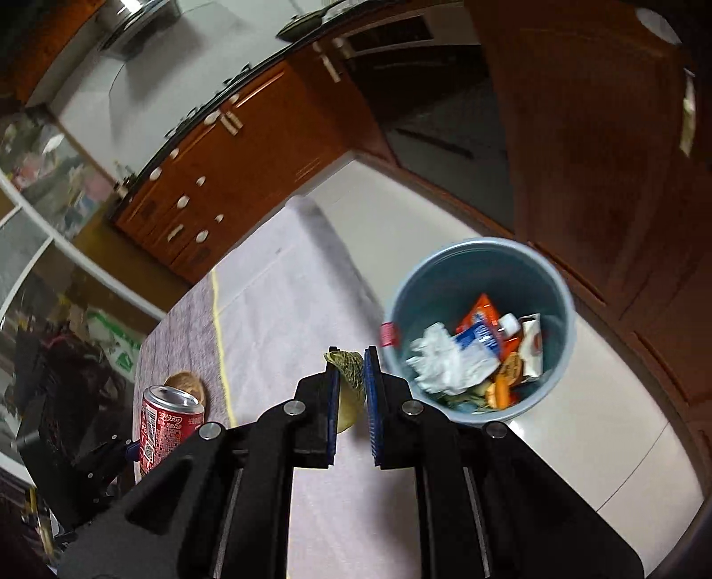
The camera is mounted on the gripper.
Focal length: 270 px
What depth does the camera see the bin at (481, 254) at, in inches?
13.5 inches
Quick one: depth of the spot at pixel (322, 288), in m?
0.349 meters
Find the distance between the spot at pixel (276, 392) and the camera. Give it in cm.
29.6 centimeters
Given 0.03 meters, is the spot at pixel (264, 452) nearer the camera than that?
No
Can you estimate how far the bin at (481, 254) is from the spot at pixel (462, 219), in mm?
643 millimeters
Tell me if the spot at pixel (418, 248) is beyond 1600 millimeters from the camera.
No
